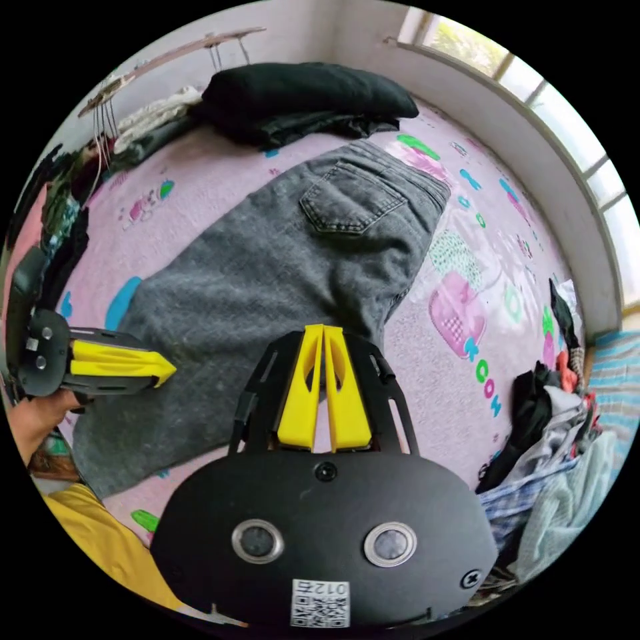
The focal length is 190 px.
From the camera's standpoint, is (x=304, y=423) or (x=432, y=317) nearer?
(x=304, y=423)

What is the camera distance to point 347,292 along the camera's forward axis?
20.2 centimetres

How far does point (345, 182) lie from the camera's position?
0.717ft

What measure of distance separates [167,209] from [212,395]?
0.307m

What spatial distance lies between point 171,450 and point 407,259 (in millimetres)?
378

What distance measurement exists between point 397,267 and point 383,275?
0.021 m

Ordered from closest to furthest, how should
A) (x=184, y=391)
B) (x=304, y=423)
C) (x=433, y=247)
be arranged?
(x=304, y=423)
(x=184, y=391)
(x=433, y=247)

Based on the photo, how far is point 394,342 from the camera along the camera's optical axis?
0.723 ft

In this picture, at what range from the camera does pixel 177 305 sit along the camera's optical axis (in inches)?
7.20

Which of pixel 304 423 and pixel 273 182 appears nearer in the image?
pixel 304 423

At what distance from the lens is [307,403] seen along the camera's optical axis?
0.070 m

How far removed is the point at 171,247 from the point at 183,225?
1.51 inches

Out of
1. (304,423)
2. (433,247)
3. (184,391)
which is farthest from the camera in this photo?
(433,247)

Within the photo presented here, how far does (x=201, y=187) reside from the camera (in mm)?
227

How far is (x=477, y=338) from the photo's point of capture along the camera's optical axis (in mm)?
243

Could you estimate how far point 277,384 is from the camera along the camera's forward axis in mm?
77

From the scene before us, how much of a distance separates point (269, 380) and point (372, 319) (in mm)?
145

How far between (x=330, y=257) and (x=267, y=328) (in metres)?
0.109

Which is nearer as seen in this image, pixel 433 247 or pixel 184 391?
pixel 184 391

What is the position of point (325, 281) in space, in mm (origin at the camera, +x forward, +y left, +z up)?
(207, -7, 49)

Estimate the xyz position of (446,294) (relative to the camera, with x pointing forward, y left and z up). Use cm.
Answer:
(24.3, -19.2, 4.7)

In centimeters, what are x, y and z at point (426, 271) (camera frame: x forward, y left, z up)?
(24.2, -15.8, 8.0)

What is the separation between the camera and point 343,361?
0.296ft
